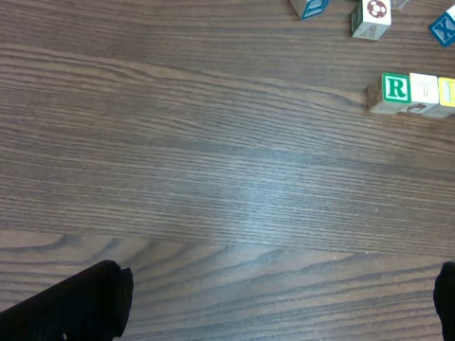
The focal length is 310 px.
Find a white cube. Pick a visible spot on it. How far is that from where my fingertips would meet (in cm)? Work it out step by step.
Where the fingertips would meet: pixel (269, 280), depth ≈ 9.5 cm
White cube: pixel (371, 14), depth ≈ 30.6 cm
Ahead = object depth − fingertip depth = 30.6 − 9.5 = 21.1 cm
Right of the fingertips ≈ 10.0 cm
Down from the fingertips ≈ -19.0 cm
Total distance = √(ahead² + right² + down²) = √(21.1² + 10.0² + (-19.0)²) = 30.1 cm
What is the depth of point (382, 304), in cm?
28.7
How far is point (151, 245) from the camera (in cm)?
26.1
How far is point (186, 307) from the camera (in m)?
0.257
